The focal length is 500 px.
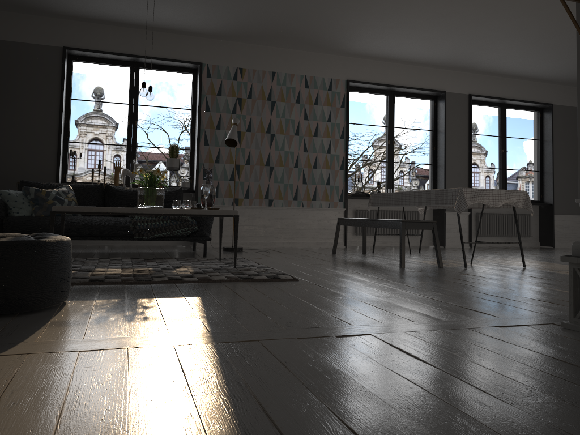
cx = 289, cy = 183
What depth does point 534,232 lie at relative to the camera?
9.28 metres

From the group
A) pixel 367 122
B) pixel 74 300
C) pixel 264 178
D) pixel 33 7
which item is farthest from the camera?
pixel 367 122

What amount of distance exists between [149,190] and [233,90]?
11.1 feet

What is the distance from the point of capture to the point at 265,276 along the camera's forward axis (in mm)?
3699

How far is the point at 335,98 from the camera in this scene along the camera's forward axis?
7830 mm

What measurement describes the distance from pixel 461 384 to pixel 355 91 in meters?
7.06

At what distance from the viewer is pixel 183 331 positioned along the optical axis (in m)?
2.03

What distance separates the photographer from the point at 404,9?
6072mm

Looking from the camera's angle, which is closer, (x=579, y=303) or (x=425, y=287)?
(x=579, y=303)

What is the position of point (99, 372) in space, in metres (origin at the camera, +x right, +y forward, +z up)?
(-0.56, 1.48, -0.56)

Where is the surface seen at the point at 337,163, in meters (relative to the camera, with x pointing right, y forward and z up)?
(0.74, 7.79, 0.31)

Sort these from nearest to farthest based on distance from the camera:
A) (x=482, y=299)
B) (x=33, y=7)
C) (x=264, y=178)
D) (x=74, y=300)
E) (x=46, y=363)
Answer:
(x=46, y=363), (x=74, y=300), (x=482, y=299), (x=33, y=7), (x=264, y=178)

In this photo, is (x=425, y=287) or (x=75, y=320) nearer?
(x=75, y=320)

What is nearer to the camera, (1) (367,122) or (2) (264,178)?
(2) (264,178)

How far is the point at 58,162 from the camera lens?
6497 mm

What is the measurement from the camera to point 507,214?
9.01 m

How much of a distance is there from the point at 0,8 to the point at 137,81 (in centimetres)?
186

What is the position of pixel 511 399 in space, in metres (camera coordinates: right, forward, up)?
(0.60, 1.35, -0.58)

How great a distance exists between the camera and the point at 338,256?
19.4 ft

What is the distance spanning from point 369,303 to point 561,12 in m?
5.13

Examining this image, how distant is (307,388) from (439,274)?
3.12 meters

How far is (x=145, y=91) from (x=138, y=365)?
124 inches

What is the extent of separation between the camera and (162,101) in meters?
37.3
